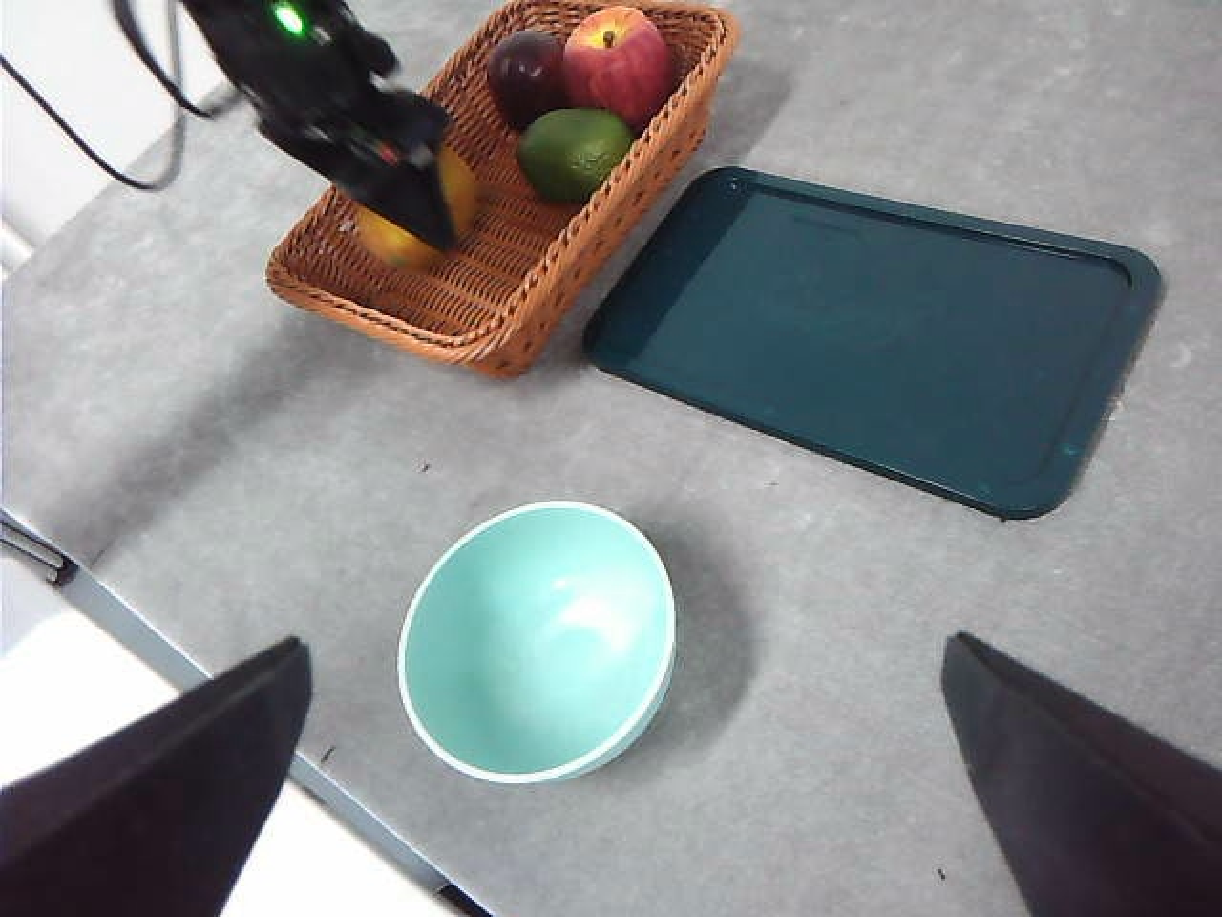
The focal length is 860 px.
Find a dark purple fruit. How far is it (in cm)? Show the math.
Pixel: (526, 79)
Edge pixels: (493, 95), (562, 57)
Size in the image = sqrt((562 - 493)^2 + (95 - 57)^2) = 79 px
True size ≈ 5.3 cm
Depth = focal length * true size / size in the image = 860 * 5.3 / 79 = 57.7 cm
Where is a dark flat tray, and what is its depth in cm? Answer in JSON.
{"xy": [881, 333], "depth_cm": 44.8}
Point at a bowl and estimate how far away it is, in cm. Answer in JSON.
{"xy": [537, 640], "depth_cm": 41.1}
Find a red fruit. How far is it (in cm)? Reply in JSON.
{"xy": [615, 62], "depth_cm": 51.7}
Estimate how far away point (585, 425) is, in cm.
47.6
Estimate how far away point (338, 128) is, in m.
0.433
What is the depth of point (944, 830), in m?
0.325
